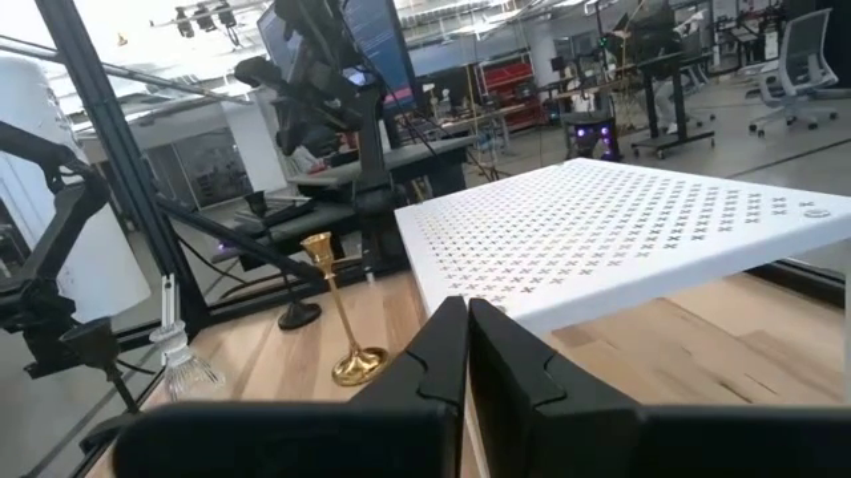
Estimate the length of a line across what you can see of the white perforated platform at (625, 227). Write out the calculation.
True size ~ 22.7 cm
Opposite edges: (420, 285), (769, 187)
Size in pixels = sqrt((769 - 420)**2 + (285 - 187)**2) = 362 px
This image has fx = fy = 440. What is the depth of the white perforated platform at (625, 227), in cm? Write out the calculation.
Distance from the camera = focal length * true size / size in pixels = 440 * 22.7 / 362 = 27.6 cm
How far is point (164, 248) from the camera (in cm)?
70.5
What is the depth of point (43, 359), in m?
0.717
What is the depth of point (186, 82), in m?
3.909
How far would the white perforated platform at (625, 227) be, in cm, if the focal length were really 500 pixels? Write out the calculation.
Distance from the camera = focal length * true size / size in pixels = 500 * 22.7 / 362 = 31.4 cm
